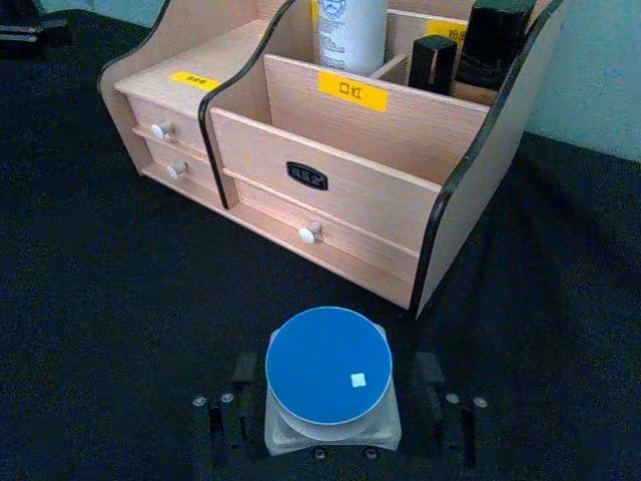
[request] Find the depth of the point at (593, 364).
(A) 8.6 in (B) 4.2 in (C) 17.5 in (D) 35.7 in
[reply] (A)
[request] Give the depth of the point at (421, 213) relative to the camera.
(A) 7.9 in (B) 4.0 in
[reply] (A)
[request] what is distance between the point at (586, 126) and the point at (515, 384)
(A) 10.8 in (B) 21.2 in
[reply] (A)
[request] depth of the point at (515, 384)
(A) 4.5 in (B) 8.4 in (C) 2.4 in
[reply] (B)
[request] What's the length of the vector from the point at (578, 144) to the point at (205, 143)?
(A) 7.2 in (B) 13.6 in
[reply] (B)
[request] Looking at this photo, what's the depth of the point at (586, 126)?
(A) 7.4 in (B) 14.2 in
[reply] (B)
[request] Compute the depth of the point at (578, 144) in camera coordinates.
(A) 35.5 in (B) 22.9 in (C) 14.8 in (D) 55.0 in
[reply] (C)
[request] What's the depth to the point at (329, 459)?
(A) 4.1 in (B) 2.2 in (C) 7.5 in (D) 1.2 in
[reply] (A)
